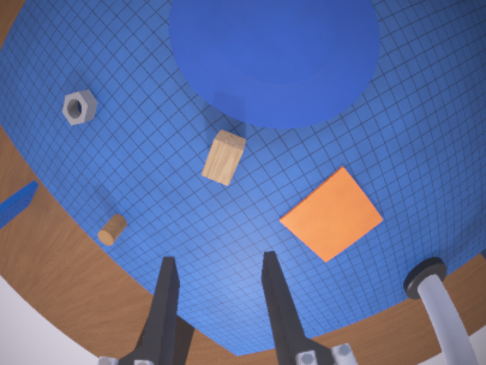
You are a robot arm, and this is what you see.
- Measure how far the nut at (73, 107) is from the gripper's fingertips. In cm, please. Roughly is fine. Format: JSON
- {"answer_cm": 27}
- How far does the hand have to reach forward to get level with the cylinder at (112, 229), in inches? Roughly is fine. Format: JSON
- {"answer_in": 6}
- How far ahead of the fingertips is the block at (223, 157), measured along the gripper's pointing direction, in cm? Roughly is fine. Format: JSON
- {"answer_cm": 11}
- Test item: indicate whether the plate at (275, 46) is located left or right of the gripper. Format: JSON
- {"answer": "right"}
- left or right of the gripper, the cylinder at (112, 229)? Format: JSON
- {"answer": "left"}
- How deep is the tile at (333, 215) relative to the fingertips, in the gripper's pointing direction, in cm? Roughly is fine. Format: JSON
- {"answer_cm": 13}
